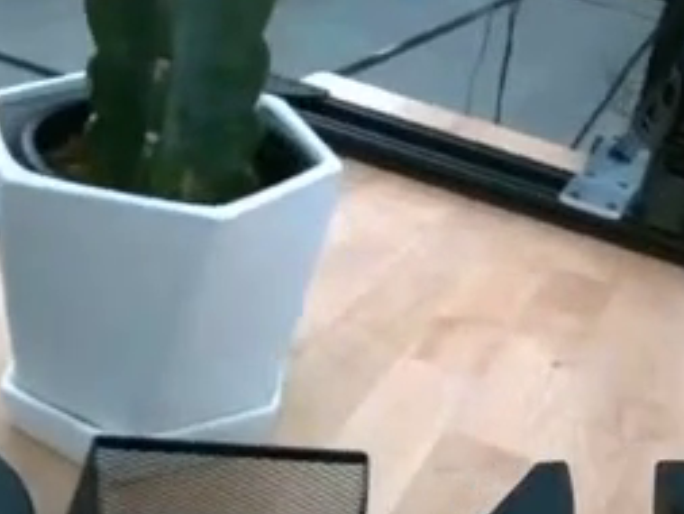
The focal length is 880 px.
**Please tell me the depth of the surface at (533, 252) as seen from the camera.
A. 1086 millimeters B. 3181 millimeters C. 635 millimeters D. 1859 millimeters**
C.

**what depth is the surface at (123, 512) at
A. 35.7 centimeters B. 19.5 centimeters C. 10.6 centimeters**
A.

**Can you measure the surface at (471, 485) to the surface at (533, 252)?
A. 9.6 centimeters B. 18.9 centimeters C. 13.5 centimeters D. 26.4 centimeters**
D.

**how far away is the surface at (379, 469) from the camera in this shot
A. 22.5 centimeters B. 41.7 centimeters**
B.

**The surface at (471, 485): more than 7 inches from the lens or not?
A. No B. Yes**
B.

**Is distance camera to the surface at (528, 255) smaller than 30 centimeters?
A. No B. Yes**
A.

